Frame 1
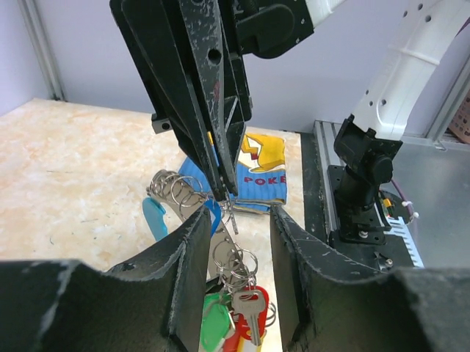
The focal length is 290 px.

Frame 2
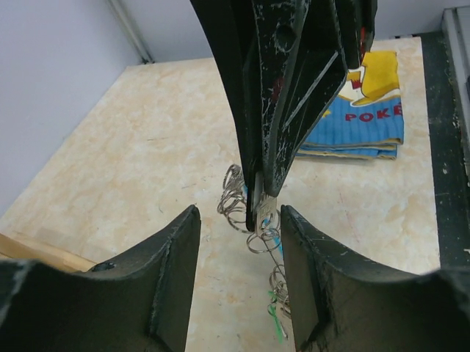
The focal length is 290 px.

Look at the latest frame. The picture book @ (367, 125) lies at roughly 15.8 inches from the camera.
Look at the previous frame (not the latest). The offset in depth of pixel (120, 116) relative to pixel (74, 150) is 5.0 inches.
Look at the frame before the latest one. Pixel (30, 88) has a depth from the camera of 29.0 inches.
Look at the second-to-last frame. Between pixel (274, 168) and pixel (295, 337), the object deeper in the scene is pixel (274, 168).
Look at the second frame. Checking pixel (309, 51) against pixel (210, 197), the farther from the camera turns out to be pixel (210, 197).
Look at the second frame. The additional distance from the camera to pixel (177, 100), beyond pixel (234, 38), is 19.7 inches.
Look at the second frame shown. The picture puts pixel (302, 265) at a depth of 3.7 inches.
